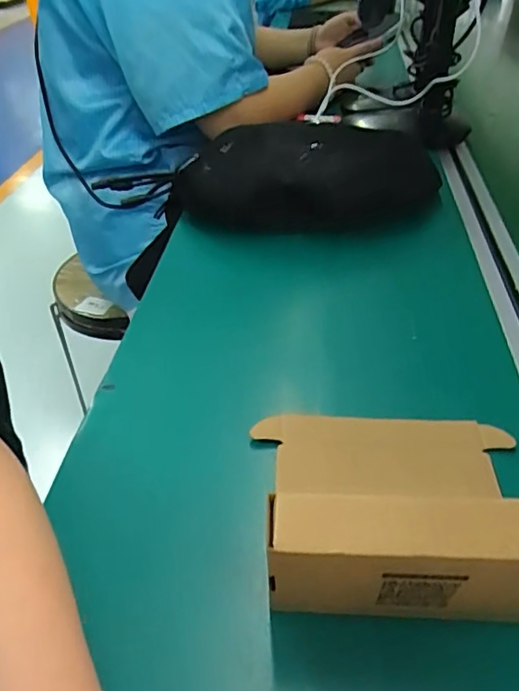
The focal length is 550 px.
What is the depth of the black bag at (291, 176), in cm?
57.7
